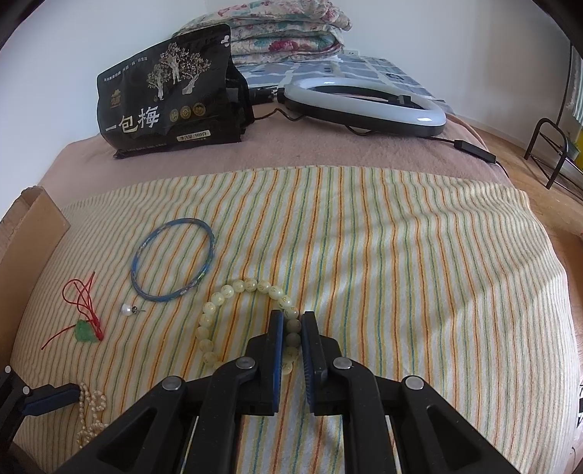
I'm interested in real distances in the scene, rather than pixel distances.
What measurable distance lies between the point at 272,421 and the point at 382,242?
0.124 metres

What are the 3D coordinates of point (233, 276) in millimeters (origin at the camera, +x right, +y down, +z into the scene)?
(-35, 23, 139)

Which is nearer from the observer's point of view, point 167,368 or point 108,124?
point 167,368

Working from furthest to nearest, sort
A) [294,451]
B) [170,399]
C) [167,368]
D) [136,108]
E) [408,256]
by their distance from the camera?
[136,108], [408,256], [167,368], [294,451], [170,399]

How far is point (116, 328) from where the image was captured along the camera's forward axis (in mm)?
119

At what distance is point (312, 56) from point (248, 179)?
2.919ft

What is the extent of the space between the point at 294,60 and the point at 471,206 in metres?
0.935

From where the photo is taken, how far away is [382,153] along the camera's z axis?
22.7 centimetres

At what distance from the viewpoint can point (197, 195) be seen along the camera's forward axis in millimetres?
193

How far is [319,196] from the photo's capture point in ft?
0.595

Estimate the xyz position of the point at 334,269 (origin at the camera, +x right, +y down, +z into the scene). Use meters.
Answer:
(0.026, 0.019, 0.138)

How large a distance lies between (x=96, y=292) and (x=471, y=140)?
1.643 ft

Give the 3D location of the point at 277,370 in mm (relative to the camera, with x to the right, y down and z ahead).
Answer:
(-5, 46, 73)

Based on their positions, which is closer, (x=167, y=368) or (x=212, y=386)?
(x=212, y=386)

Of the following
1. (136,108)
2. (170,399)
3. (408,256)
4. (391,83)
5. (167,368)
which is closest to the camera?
(170,399)

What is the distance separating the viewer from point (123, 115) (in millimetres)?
240

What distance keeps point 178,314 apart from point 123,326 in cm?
4.5

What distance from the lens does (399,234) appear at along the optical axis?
0.493 feet

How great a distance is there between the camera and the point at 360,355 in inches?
4.14

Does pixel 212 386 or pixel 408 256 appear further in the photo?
pixel 408 256

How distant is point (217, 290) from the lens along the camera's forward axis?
0.133 metres

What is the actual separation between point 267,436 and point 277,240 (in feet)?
0.382

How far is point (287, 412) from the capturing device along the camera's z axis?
0.089 m
